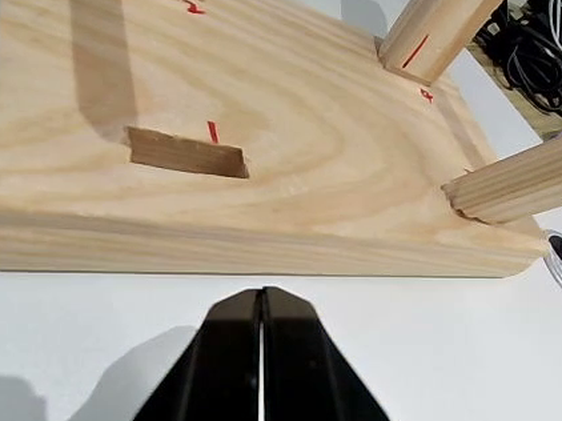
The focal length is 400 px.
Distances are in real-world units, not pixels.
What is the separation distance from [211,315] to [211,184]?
0.179 feet

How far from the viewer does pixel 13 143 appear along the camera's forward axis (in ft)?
0.34

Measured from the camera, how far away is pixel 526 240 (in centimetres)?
20.6

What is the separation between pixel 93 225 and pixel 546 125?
45.4 cm

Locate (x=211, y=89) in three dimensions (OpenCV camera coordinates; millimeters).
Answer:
(-26, -44, 156)

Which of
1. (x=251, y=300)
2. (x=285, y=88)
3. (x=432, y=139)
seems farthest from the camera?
(x=432, y=139)

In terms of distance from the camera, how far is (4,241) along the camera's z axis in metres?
0.10

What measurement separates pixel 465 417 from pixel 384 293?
56mm

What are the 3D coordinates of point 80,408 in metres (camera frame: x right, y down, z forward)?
(-0.052, 0.050, 0.095)

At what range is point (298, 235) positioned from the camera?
0.13m

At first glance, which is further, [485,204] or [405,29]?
[405,29]

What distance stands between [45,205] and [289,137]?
93mm

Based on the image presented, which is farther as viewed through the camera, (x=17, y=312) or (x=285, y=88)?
(x=285, y=88)

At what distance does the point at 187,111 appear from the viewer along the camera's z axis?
0.469 ft

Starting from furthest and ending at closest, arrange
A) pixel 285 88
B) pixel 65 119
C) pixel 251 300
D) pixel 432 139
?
pixel 432 139 → pixel 285 88 → pixel 65 119 → pixel 251 300

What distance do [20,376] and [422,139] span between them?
20.1 centimetres

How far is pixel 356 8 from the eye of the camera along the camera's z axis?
1.086 ft

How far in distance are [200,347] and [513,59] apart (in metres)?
0.51

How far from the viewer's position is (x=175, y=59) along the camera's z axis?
15.6 cm

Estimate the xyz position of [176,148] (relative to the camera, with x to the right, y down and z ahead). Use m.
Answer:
(-0.034, -0.020, 0.135)

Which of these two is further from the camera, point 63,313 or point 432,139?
point 432,139

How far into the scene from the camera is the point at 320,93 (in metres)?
0.20

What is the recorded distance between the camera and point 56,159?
0.11m
